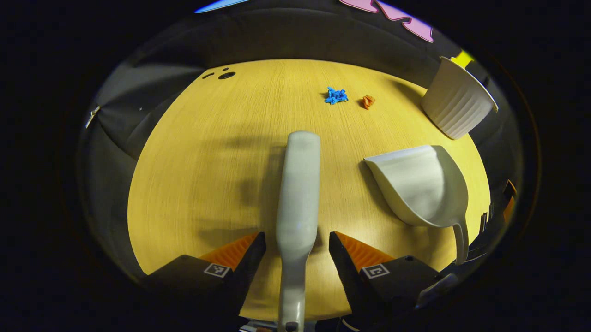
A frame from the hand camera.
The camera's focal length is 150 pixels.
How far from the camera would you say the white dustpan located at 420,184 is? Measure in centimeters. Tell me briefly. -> Its depth is about 18.4 cm.
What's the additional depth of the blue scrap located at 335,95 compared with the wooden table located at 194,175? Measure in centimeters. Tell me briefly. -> The blue scrap located at 335,95 sits 6.7 cm further back.
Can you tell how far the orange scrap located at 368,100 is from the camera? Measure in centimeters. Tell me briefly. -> Roughly 25.1 cm from the viewpoint.
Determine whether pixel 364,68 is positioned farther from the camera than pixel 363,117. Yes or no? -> yes
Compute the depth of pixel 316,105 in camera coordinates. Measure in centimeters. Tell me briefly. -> Somewhere near 25.3 cm.
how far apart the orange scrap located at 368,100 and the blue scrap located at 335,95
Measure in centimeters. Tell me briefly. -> Close to 7.3 cm.
